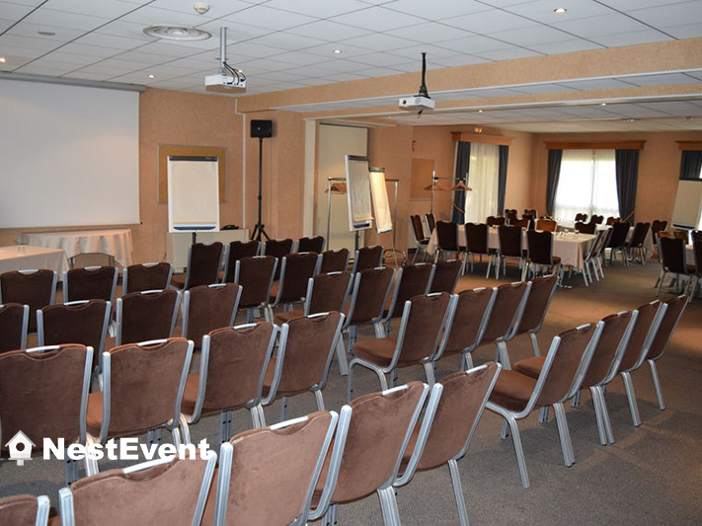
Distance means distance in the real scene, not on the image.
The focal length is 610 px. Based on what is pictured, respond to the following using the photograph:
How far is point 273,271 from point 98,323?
231cm

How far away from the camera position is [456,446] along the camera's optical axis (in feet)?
9.67

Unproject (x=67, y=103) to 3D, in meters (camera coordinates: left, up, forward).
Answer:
(4.38, 2.47, 9.27)

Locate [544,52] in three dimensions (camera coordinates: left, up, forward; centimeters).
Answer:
(-205, 223, 650)

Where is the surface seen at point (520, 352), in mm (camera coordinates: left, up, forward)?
(-1756, -930, 6321)

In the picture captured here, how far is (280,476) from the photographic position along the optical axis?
2.21m

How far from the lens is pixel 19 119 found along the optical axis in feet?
29.1

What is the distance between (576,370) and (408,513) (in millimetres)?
1383

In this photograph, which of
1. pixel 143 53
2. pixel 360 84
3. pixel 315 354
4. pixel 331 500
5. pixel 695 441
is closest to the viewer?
pixel 331 500

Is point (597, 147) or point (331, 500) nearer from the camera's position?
point (331, 500)

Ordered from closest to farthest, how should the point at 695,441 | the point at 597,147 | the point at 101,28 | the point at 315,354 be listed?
the point at 315,354 < the point at 695,441 < the point at 101,28 < the point at 597,147

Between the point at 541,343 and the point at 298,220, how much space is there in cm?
603

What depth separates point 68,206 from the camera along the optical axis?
956 centimetres

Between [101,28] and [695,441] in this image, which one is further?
[101,28]

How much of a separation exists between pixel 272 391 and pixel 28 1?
3852 mm

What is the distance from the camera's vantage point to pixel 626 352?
4269 millimetres

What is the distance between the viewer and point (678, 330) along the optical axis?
303 inches

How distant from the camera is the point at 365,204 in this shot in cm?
917

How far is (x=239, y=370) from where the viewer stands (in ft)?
10.9

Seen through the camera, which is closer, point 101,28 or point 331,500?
point 331,500

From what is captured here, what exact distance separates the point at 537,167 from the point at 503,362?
48.6 feet

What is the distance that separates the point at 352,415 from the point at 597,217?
14692 millimetres

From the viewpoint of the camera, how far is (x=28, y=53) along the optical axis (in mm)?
7172
